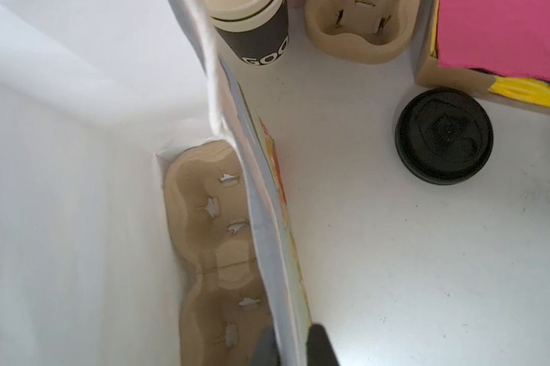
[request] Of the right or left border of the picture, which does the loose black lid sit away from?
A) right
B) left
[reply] B
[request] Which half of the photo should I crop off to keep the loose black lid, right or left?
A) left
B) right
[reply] A
